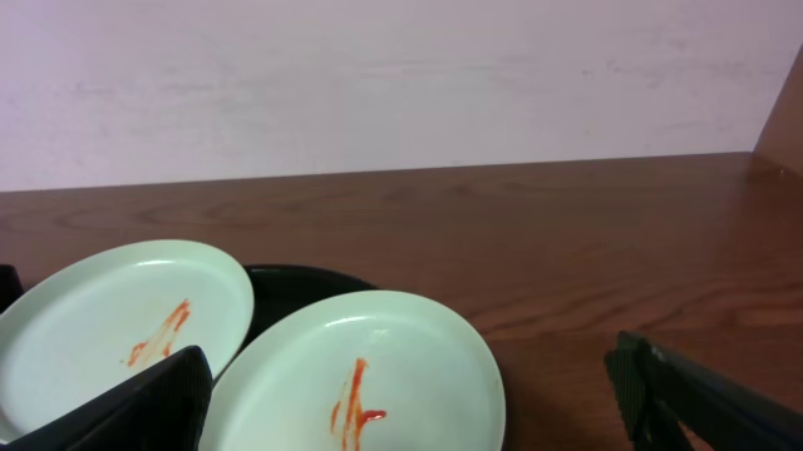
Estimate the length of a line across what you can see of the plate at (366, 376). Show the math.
Actual span ≈ 18.1 cm
Edges: (227, 370), (498, 370)
Span in pixels = 498 - 227 = 271 px
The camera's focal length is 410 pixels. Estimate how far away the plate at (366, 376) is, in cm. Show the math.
Depth = focal length · actual span / span in pixels = 410 · 18.1 / 271 = 27.4 cm
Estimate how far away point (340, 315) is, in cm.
32.2
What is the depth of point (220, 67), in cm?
53.7
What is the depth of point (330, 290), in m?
0.359
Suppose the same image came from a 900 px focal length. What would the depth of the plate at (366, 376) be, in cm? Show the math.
Depth = focal length · actual span / span in pixels = 900 · 18.1 / 271 = 60.1 cm
